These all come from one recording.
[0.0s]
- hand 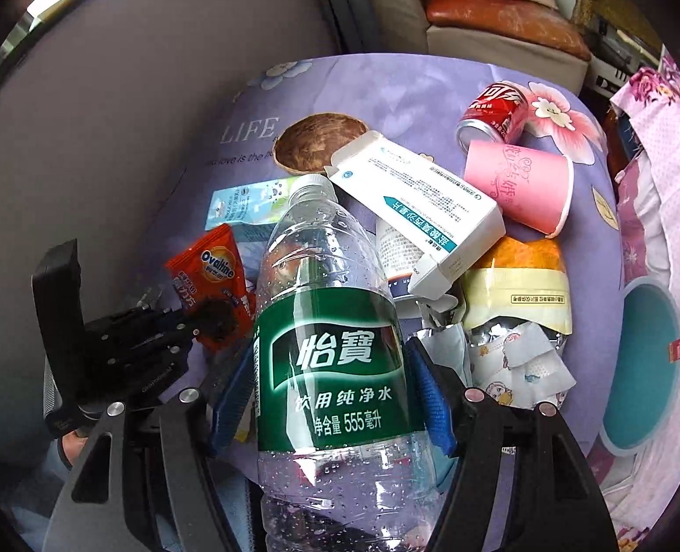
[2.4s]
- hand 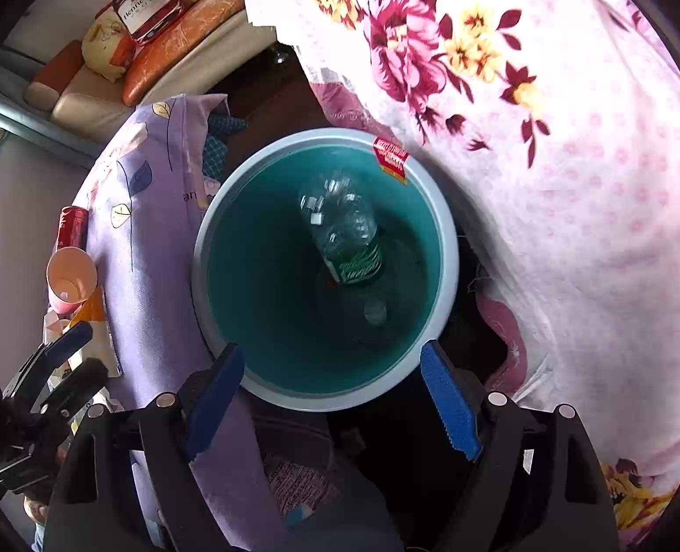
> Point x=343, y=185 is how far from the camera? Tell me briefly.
Approximately 27.0 cm.
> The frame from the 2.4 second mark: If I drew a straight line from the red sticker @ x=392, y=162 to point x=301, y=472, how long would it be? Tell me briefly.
About 31.1 cm.
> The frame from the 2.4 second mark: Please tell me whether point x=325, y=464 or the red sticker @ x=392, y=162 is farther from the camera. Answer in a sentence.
The farther one is point x=325, y=464.
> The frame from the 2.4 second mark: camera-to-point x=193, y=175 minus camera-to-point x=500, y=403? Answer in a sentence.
My estimate is 23.4 cm.
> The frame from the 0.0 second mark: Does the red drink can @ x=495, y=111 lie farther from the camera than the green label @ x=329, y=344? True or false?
True
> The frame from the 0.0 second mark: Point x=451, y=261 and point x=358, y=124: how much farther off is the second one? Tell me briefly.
Roughly 10.9 cm.
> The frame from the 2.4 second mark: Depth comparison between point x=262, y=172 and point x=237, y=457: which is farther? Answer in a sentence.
Point x=262, y=172 is the farther one.
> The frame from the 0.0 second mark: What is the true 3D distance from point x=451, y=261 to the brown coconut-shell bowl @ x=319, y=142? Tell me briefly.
Roughly 21.9 cm in a straight line.
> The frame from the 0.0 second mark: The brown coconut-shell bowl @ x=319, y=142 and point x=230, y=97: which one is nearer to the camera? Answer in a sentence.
I'd say the brown coconut-shell bowl @ x=319, y=142.
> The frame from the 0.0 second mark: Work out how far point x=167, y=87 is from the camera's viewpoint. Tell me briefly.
Somewhere near 32.2 cm.
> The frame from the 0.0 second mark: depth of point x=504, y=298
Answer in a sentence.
It's 15.2 cm away.
